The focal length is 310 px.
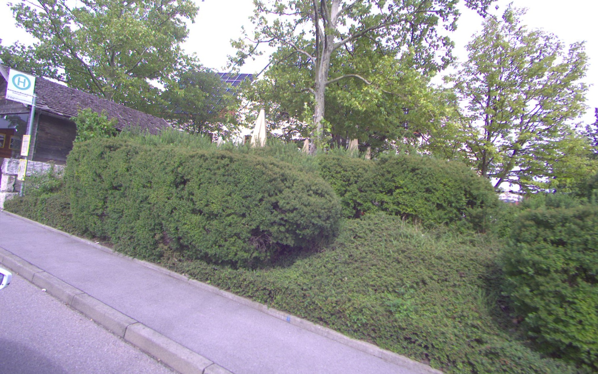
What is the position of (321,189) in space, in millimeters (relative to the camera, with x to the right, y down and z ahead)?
(267, -66, 3870)

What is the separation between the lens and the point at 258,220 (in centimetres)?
355

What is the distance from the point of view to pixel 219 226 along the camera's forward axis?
379cm

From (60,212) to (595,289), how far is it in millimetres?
7801

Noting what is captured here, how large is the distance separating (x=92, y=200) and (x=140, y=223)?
132cm

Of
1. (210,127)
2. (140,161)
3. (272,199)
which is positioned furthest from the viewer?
(210,127)

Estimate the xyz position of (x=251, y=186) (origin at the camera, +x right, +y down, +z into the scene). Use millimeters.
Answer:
(-569, -96, 3592)

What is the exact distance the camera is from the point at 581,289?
2224 millimetres

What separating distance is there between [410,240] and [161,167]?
139 inches

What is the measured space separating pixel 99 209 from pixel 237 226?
309cm

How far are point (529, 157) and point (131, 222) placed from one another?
1243cm

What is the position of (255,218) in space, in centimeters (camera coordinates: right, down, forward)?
(-52, 26, 356)

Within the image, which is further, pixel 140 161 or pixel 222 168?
pixel 140 161

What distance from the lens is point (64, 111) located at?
332 inches

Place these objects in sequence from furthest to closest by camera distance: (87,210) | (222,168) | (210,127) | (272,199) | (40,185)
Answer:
(210,127), (40,185), (87,210), (222,168), (272,199)

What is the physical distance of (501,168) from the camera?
46.3 ft

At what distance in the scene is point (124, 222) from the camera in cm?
489

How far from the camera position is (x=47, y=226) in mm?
6248

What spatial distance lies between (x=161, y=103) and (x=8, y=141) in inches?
282

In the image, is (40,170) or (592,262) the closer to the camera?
(592,262)

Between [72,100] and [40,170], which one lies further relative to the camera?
[72,100]

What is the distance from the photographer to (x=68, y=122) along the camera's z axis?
867 cm

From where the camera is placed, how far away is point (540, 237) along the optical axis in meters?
2.49
